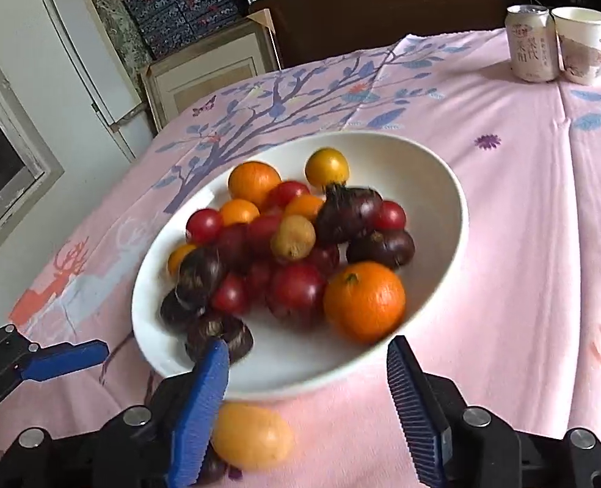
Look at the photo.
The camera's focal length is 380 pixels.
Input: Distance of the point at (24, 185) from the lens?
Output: approx. 1.167 m
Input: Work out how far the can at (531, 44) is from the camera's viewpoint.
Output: approx. 0.331 m
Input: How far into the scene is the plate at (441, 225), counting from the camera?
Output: approx. 0.233 m
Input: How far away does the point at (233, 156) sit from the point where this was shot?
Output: approx. 0.478 m
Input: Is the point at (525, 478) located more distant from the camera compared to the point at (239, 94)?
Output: no
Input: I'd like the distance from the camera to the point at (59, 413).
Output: approx. 0.260 m
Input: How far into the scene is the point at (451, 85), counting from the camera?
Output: approx. 0.416 m
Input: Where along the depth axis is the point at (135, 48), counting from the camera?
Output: approx. 1.449 m
